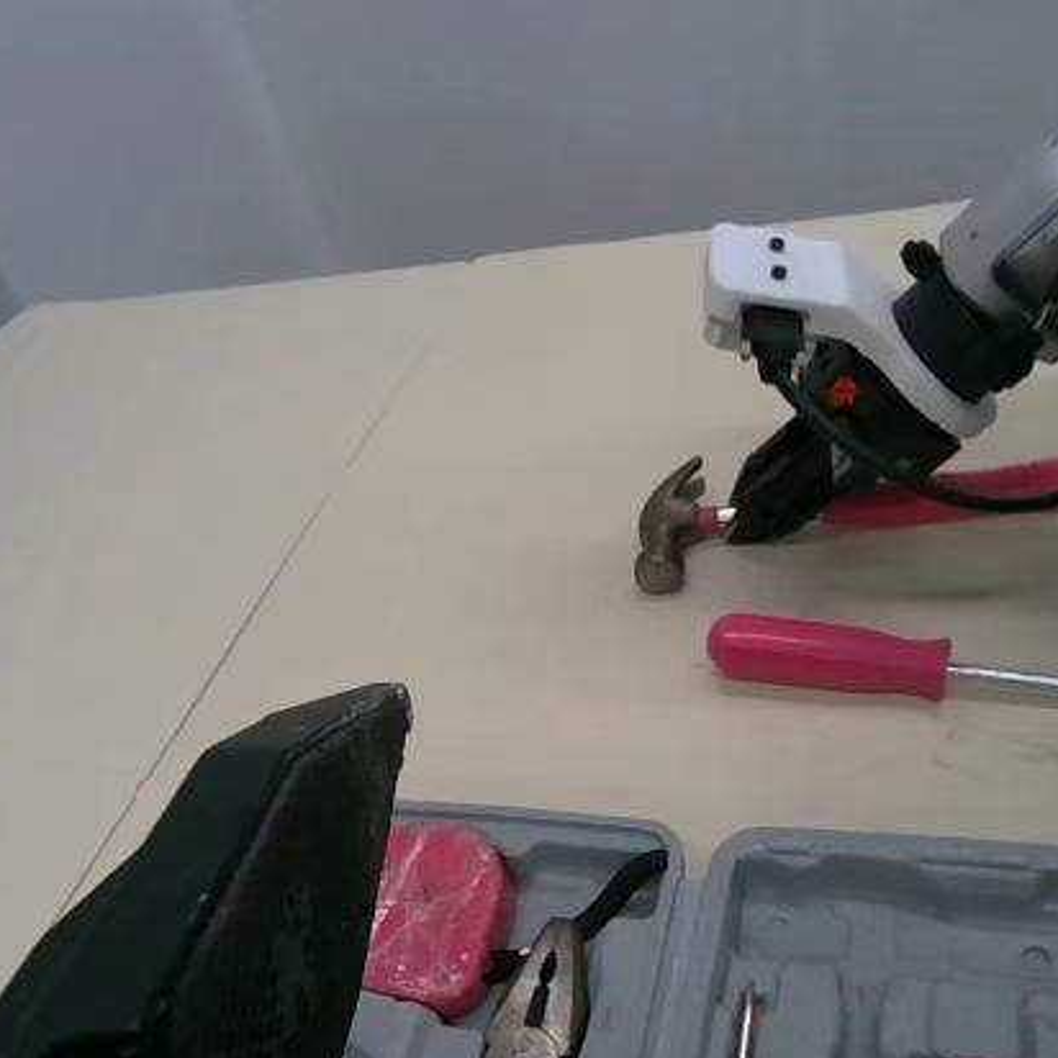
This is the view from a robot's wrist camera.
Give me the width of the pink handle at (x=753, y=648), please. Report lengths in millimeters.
21 millimeters.
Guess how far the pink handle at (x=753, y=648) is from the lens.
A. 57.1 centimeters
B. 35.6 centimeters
B
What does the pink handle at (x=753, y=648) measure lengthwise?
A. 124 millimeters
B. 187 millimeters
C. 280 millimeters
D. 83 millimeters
D
